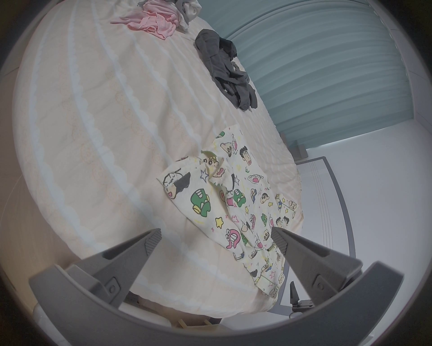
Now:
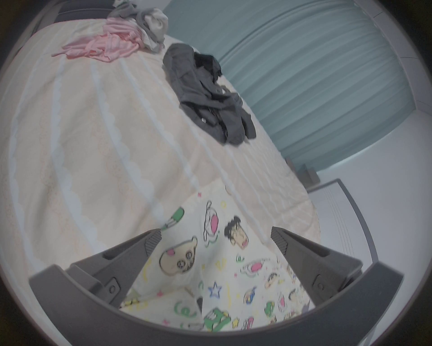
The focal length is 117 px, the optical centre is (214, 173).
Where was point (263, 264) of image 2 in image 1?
[259, 180]
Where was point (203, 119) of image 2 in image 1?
[225, 90]
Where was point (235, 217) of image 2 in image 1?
[245, 146]
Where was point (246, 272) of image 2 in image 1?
[250, 180]
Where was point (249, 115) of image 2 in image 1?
[254, 90]
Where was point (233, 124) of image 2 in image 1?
[244, 95]
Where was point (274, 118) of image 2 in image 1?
[274, 95]
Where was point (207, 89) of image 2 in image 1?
[227, 68]
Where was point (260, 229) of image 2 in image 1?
[257, 163]
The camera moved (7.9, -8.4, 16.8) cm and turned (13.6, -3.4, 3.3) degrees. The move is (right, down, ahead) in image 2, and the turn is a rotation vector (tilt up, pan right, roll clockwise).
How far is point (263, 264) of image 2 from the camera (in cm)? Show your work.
In image 1: (259, 180)
Lens distortion: too large to triangulate
Depth by eye ≈ 19.2 cm
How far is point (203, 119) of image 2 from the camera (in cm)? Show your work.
In image 1: (225, 90)
Lens distortion: too large to triangulate
Depth by eye ≈ 27.7 cm
